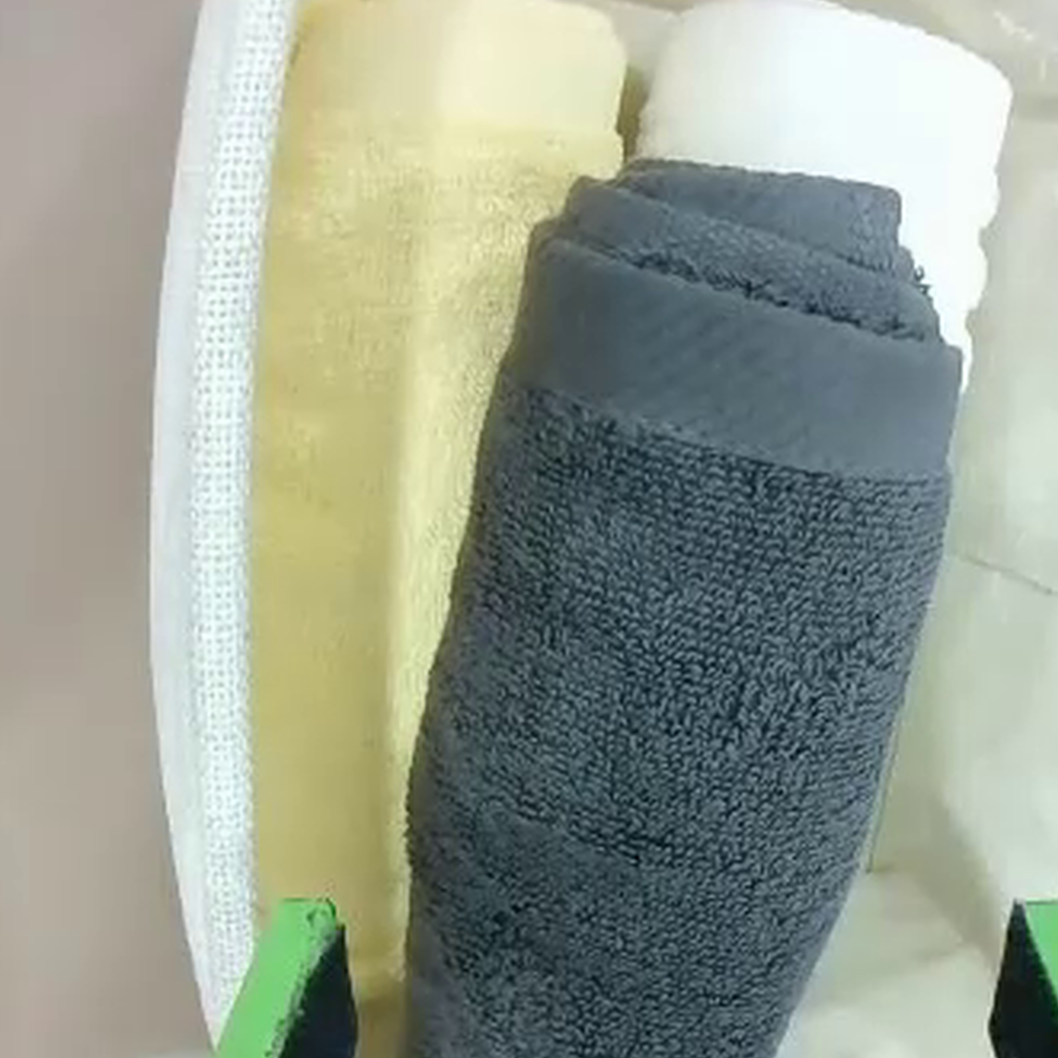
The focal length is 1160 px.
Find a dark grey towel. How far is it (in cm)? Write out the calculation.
Location: (679, 685)
Endpoints: (438, 658), (882, 753)
Apparent size = sqrt((882 - 438)^2 + (753 - 658)^2) = 454 px
Real size: about 7.2 cm
Distance = focal length * real size / apparent size = 1160 * 7.2 / 454 = 18.4 cm
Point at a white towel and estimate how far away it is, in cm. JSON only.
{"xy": [823, 113], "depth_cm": 21.5}
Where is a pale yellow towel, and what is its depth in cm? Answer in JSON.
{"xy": [362, 340], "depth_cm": 19.4}
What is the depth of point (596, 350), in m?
0.161
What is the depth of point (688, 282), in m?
0.156
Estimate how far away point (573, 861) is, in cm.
17.7
